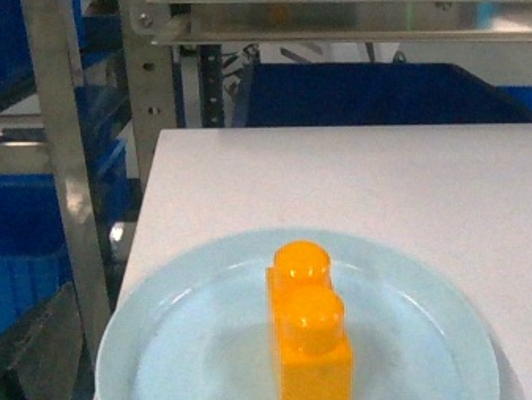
**Hey, is the yellow block within 300mm of your fingertips right now?**
Yep

